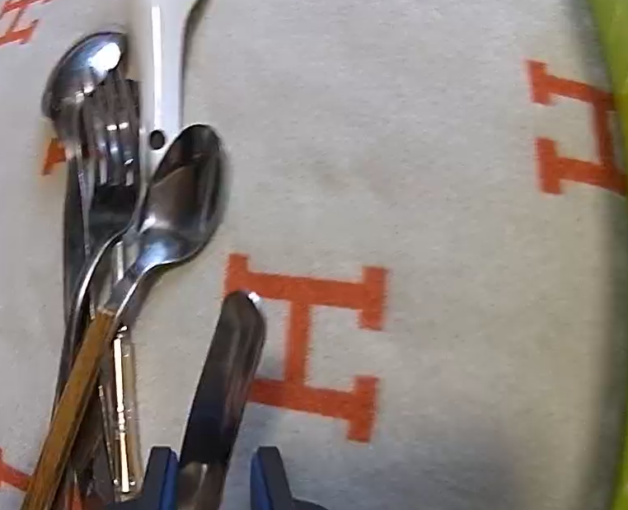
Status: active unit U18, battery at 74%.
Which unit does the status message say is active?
The active unit is U18.

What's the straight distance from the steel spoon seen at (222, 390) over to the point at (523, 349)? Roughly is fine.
about 73 mm

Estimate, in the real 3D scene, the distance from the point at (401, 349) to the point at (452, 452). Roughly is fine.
about 28 mm

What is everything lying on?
A pale cloth with orange-red H shapes

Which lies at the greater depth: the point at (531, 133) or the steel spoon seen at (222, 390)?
the point at (531, 133)

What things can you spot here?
Spoons, a fork, a knife, a white handle, gripper fingers

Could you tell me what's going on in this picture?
A gripper is reaching around a table knife beside a pile of assorted cutlery on a pale cloth with orange-red letters.

